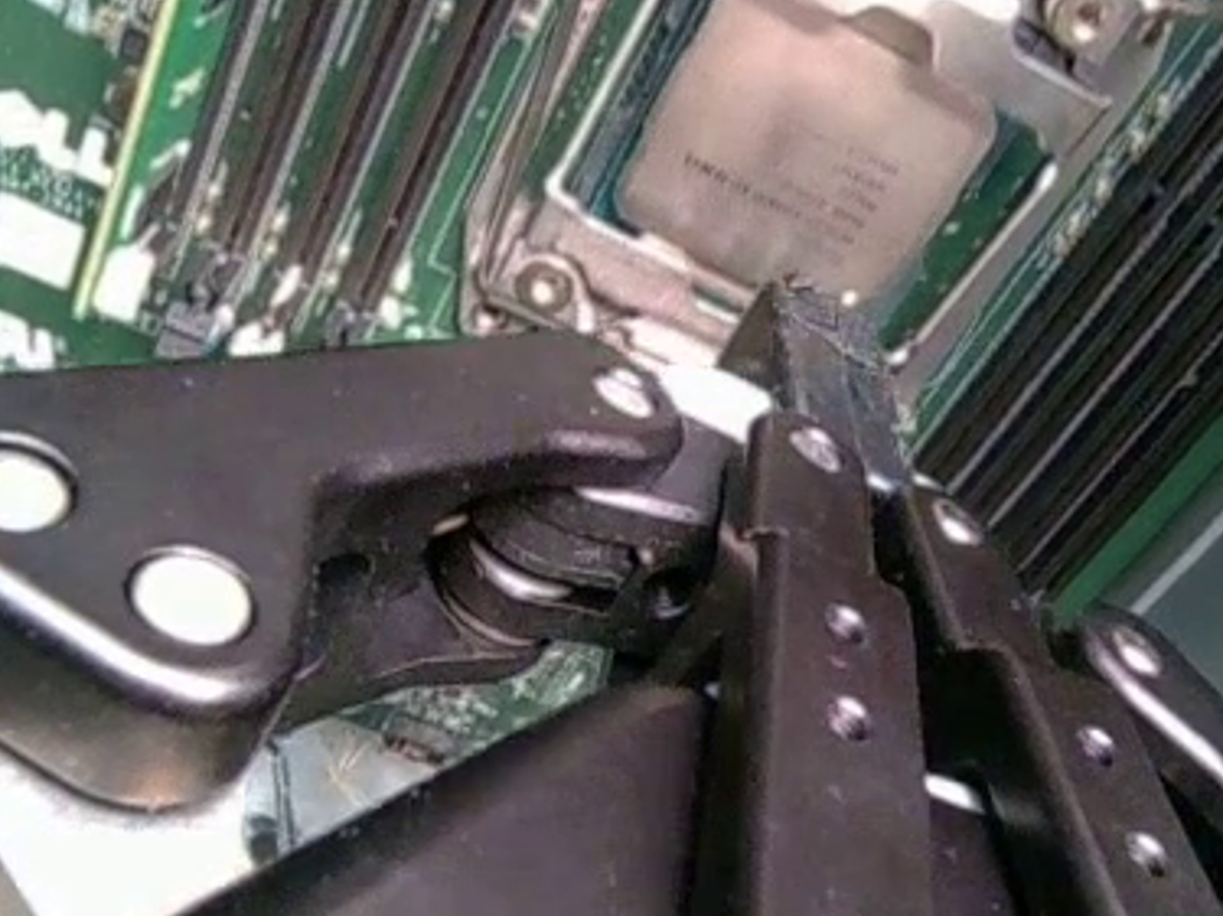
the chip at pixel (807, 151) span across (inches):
1.7
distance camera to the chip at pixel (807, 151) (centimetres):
17.5
